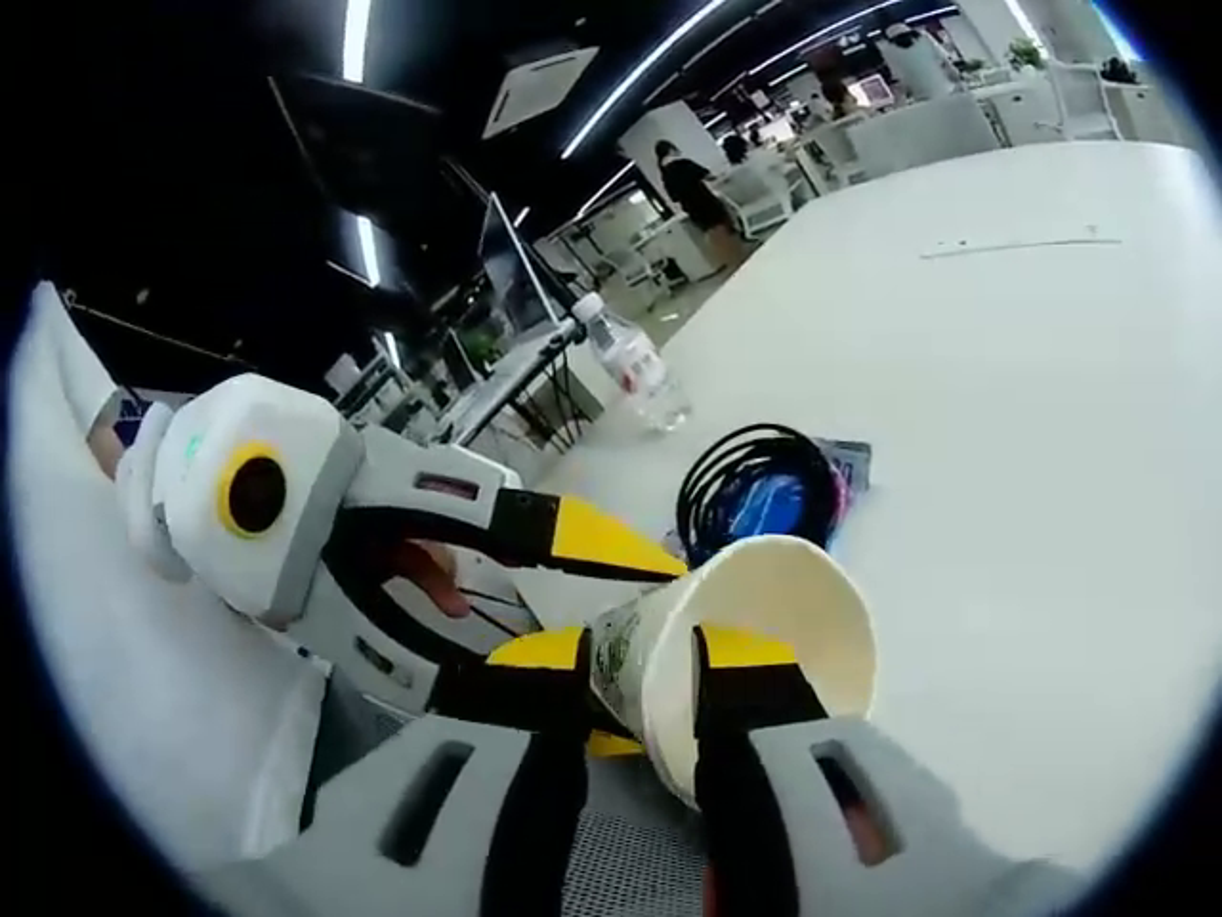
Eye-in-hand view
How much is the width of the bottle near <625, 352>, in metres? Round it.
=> 0.06
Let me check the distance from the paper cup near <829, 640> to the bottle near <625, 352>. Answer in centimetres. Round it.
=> 35
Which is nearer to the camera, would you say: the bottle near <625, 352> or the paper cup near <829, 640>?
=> paper cup
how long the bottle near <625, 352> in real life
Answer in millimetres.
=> 177
